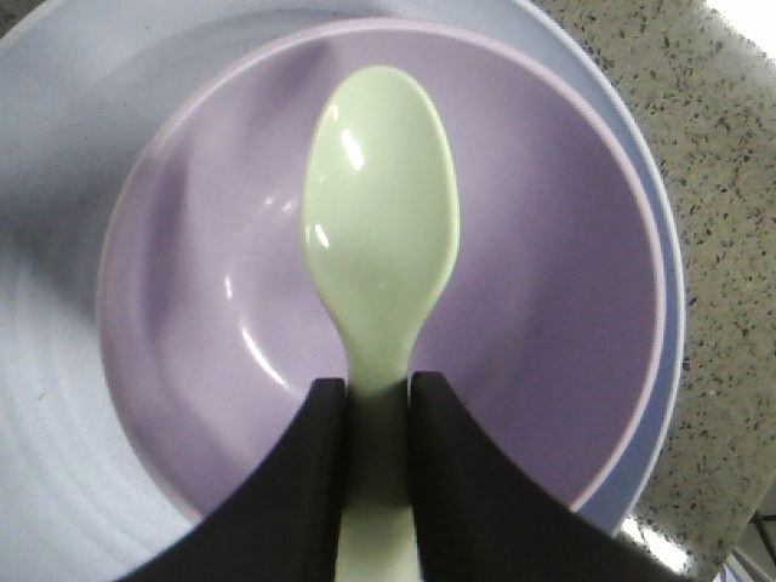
<question>how far forward along the gripper's pointing direction is the plate at x=87, y=515 relative to the finger tips
[A] 1.5 inches
[B] 0.9 inches</question>
<answer>[A]</answer>
<question>what sideways move puts the gripper in line with the plate at x=87, y=515?
[A] left 3.3 inches
[B] right 3.3 inches</question>
<answer>[A]</answer>
<question>Which vertical adjustment, up or down in the camera picture, aims the jaws straight at the spoon at x=381, y=194?
[A] down
[B] up</question>
<answer>[B]</answer>
<question>what's the forward distance to the spoon at x=381, y=194 from the fingertips along the gripper's axis
[A] 0.2 inches
[B] 0.5 inches
[C] 0.9 inches</question>
<answer>[C]</answer>
